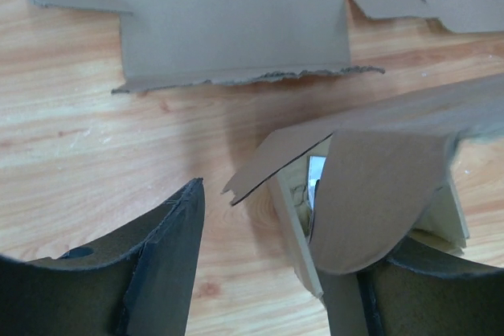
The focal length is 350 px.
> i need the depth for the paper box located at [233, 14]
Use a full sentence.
The scene depth at the paper box located at [233, 14] is 0.270 m.
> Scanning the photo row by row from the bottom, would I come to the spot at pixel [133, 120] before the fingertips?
No.
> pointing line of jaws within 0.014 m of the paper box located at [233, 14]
no
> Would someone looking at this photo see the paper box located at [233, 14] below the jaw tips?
No.
